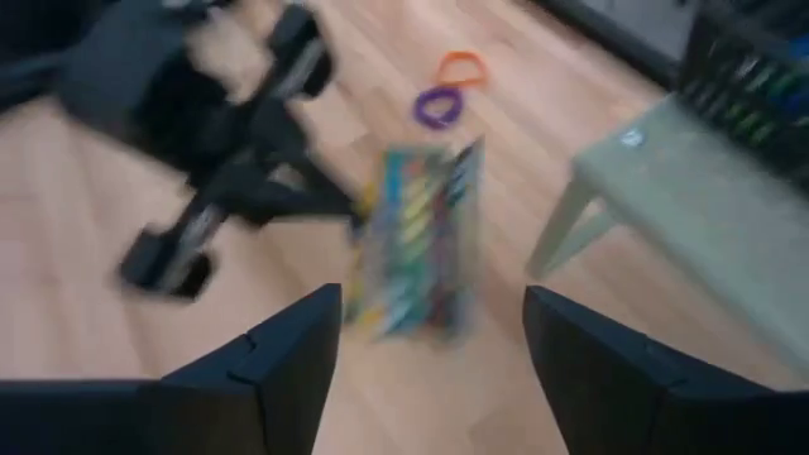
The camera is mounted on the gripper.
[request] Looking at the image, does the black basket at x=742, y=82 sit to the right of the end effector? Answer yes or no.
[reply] yes
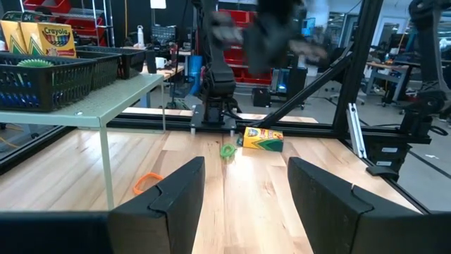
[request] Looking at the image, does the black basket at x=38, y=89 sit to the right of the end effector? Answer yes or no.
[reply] no
